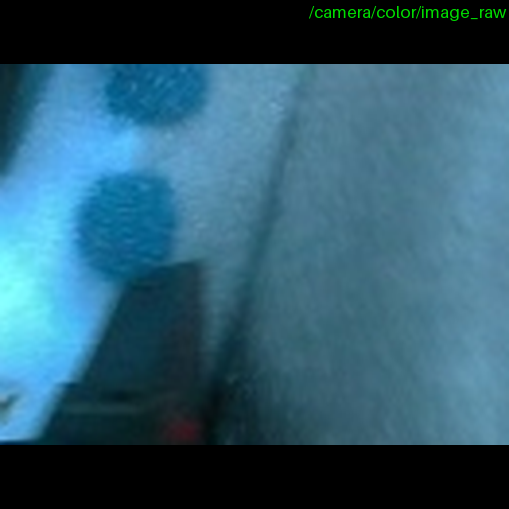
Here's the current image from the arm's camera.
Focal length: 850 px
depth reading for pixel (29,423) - 0.095 m
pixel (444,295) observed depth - 0.077 m
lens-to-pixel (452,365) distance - 0.075 m
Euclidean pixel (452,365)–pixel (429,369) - 0.002 m
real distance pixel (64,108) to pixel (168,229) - 0.018 m
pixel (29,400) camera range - 0.095 m
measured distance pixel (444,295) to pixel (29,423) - 0.049 m
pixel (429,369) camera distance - 0.076 m
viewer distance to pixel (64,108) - 0.095 m
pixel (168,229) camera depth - 0.096 m
